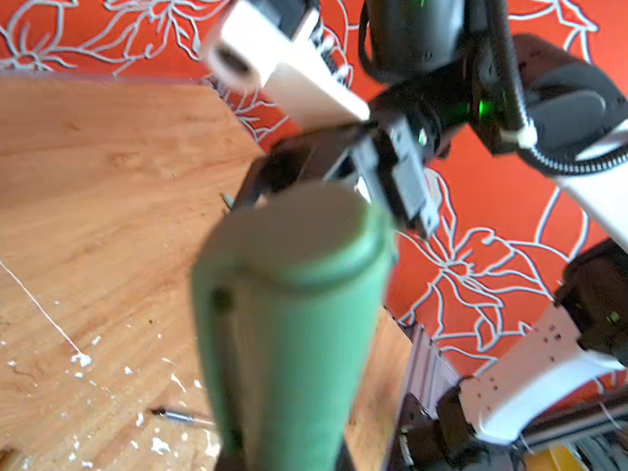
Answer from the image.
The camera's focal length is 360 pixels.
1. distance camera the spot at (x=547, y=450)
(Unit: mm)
About 848 millimeters.
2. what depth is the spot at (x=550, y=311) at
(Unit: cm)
About 43.0 centimeters.
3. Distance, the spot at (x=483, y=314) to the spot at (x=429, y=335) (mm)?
About 126 millimeters.
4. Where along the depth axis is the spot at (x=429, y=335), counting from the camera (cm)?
About 89.8 centimeters.
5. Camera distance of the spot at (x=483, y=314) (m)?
About 0.837 meters.
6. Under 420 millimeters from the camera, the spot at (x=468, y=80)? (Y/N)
Y.
